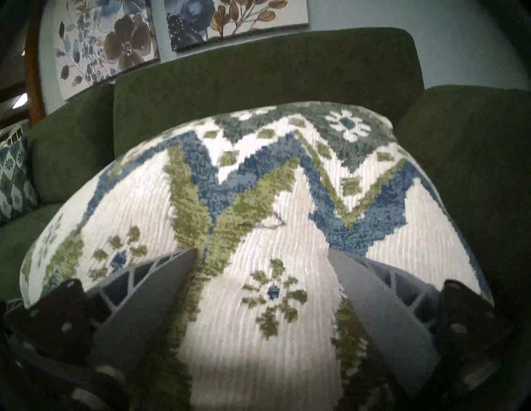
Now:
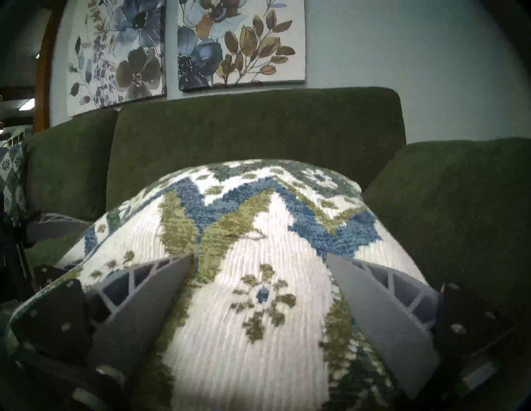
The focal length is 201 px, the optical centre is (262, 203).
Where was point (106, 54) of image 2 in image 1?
[91, 31]
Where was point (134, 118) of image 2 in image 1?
[130, 89]
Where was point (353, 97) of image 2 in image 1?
[364, 39]
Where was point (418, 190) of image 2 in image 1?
[444, 140]
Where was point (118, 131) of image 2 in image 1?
[116, 105]
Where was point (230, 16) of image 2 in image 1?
out of view
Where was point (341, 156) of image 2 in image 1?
[357, 104]
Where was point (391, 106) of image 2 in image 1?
[405, 47]
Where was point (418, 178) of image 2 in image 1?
[443, 126]
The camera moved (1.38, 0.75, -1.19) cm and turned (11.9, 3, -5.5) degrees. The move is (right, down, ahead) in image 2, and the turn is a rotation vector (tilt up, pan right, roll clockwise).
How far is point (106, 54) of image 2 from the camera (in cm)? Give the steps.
In image 1: (91, 31)
Lens distortion: too large to triangulate
Estimated depth ≈ 93.4 cm
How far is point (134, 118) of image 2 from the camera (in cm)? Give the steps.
In image 1: (130, 89)
Lens distortion: too large to triangulate
Estimated depth ≈ 67.0 cm
